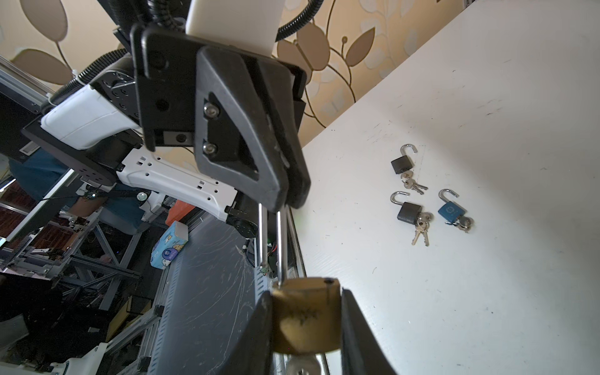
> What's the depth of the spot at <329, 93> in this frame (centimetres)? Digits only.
67.9
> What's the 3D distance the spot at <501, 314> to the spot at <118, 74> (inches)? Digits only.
18.1
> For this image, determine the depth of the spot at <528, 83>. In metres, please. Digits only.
0.360
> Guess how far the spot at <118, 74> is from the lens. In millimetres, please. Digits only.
196
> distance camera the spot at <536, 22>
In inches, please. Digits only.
16.4
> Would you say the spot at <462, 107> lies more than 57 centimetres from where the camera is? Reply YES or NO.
NO
